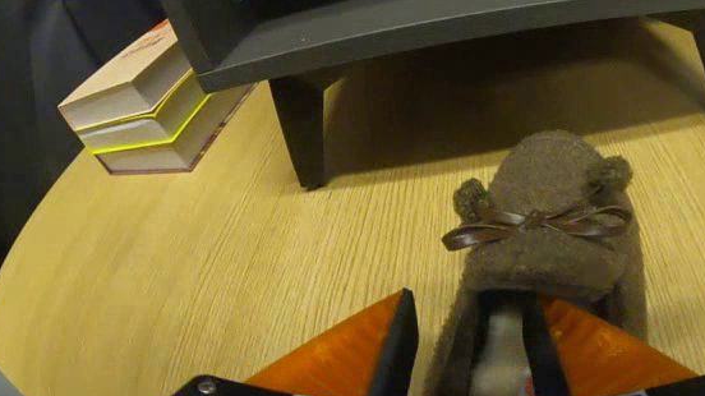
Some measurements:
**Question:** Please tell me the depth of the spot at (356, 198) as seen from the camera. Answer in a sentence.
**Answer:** The camera sees the spot at (356, 198) at a depth of 0.288 m.

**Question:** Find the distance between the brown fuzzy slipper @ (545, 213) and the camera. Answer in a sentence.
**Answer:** The brown fuzzy slipper @ (545, 213) appears at a camera distance of 0.147 m.

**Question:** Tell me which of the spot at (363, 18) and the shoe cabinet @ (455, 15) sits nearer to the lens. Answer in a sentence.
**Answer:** In the comparison between the spot at (363, 18) and the shoe cabinet @ (455, 15), the closer to the camera is the shoe cabinet @ (455, 15).

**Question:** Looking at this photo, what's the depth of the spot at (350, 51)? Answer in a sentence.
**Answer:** The camera is separated from the spot at (350, 51) by 0.209 m.

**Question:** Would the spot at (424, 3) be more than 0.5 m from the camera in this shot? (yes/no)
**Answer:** no

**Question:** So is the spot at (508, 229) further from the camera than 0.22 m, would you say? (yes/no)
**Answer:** no

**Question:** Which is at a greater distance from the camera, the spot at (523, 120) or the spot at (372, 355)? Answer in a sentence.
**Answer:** Between the spot at (523, 120) and the spot at (372, 355), the object deeper in the scene is the spot at (523, 120).

